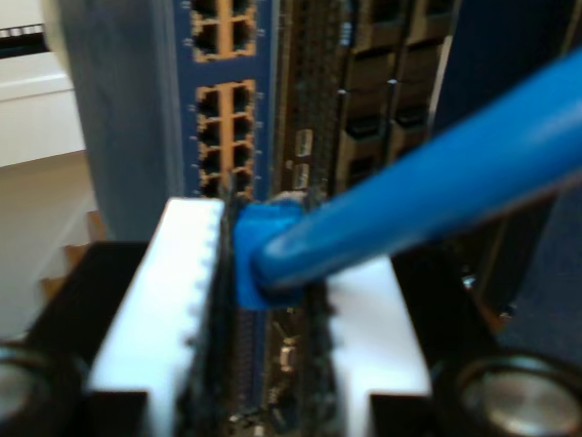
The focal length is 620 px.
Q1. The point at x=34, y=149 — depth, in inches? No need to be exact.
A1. Looking through the camera, the point at x=34, y=149 is about 93 inches away.

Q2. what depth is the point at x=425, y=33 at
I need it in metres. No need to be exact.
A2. The depth of the point at x=425, y=33 is 0.27 metres.

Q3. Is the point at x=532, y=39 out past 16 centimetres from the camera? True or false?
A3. true

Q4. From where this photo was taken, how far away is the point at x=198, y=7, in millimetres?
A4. The point at x=198, y=7 has a depth from the camera of 233 millimetres.

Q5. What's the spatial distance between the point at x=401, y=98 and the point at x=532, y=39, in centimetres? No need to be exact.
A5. distance from the point at x=401, y=98 to the point at x=532, y=39 is roughly 15 centimetres

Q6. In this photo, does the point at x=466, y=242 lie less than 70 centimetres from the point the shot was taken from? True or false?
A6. true

